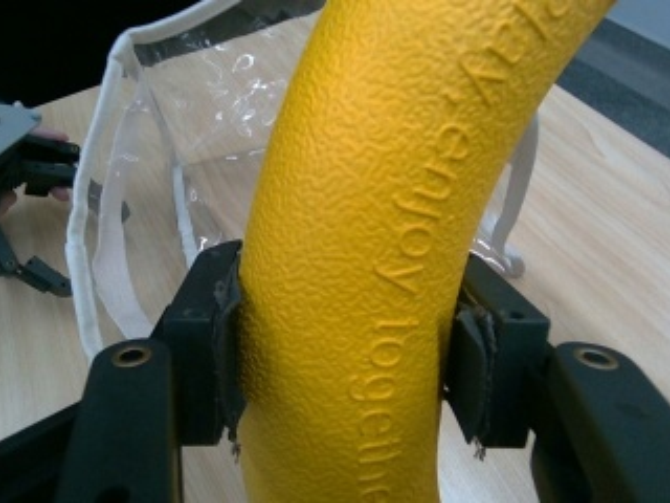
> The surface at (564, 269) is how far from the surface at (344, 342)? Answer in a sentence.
That's roughly 34.2 centimetres.
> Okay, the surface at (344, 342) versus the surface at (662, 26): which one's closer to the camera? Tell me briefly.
the surface at (344, 342)
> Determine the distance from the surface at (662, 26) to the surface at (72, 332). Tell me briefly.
Close to 191.3 centimetres.
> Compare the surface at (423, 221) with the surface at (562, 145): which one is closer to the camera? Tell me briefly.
The surface at (423, 221), by the look of it.
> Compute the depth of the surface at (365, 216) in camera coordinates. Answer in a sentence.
The camera is 7.0 centimetres from the surface at (365, 216).
